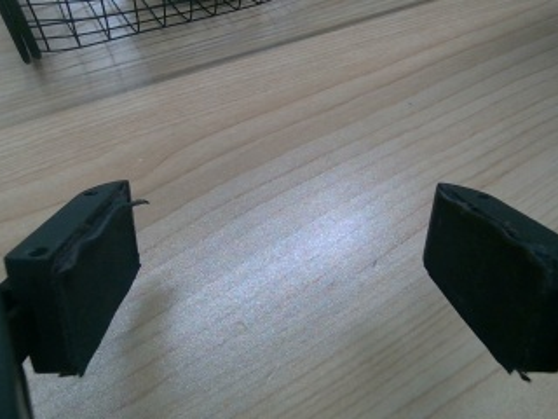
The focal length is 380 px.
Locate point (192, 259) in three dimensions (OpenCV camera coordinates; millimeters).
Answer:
(-29, 16, 124)

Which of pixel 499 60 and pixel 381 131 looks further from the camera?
pixel 499 60

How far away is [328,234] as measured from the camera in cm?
13.6

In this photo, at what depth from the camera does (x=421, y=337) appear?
121mm

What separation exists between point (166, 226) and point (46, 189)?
4.6 centimetres

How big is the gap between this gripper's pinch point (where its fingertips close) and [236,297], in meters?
0.032

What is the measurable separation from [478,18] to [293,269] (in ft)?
0.633

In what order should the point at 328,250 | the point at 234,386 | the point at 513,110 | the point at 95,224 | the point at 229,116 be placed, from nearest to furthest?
the point at 95,224
the point at 234,386
the point at 328,250
the point at 229,116
the point at 513,110

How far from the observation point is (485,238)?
8.2cm

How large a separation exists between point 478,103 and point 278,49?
0.099 m

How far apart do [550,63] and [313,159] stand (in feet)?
0.494

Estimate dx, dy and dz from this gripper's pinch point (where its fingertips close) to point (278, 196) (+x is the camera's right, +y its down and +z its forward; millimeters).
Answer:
(-4, -7, 30)

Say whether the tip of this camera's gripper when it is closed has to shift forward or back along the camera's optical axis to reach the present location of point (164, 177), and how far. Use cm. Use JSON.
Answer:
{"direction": "forward", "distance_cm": 2.8}

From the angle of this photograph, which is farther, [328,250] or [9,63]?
[9,63]

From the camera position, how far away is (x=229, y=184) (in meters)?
0.142

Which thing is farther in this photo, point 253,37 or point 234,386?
point 253,37

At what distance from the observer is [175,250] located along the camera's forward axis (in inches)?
4.93

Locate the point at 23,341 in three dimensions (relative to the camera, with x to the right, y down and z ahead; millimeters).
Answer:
(-47, 24, 66)

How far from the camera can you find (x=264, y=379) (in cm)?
10.8

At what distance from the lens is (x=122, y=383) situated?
0.337 ft

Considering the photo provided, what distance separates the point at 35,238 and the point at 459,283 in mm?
93

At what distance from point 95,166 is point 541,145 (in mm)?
188

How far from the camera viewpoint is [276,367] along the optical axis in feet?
0.363

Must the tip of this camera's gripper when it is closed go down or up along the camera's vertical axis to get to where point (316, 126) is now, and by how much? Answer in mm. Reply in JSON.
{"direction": "up", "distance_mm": 37}

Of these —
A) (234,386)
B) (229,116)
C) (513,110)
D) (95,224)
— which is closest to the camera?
(95,224)

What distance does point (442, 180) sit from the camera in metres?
0.155

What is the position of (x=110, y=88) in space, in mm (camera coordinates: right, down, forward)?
(-73, -53, 159)
